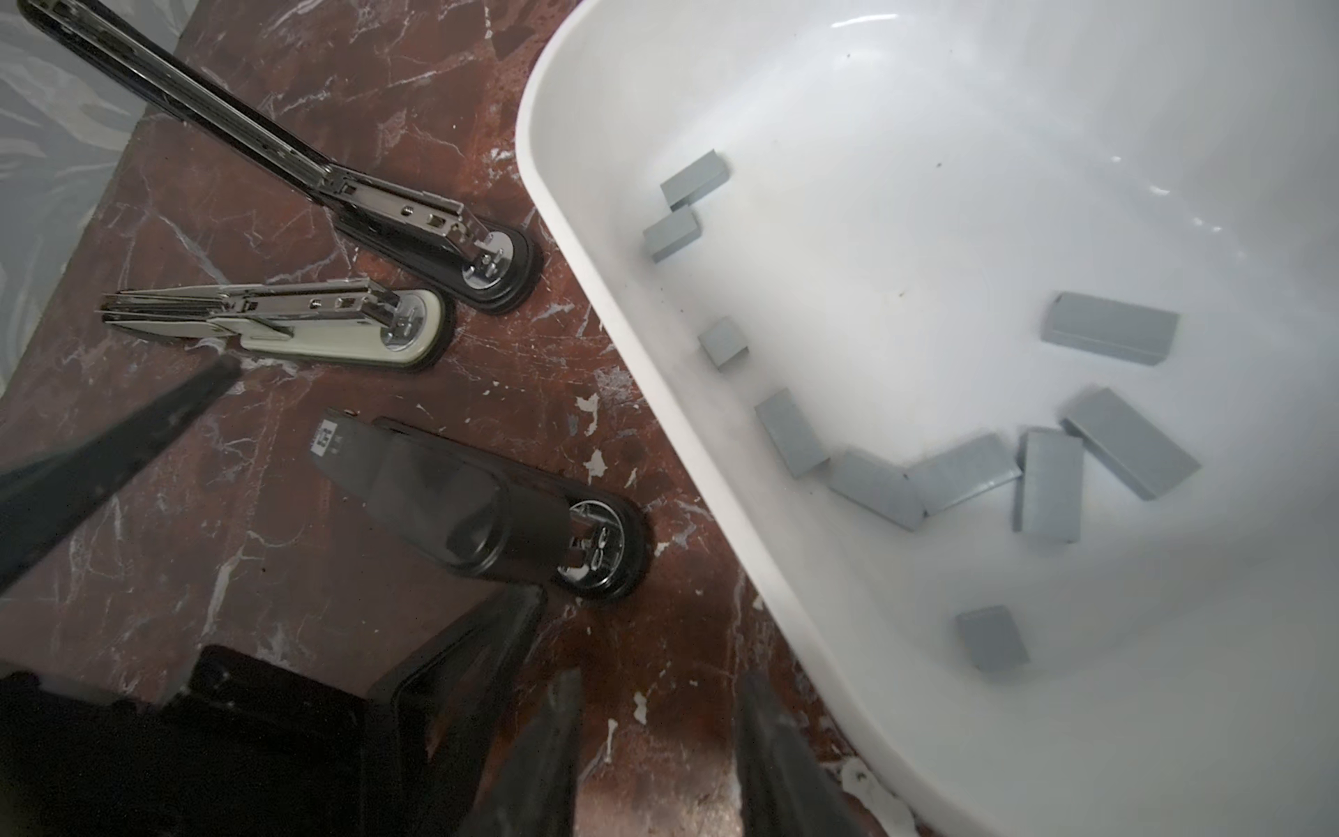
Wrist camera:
**Question:** Counting pixel columns from the left edge, does the grey staple strip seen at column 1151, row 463 come before the middle column?
**Answer:** No.

**Question:** Seen through the front of a slide of this image, which side holds the grey staple strip, right or left?
**Answer:** Right.

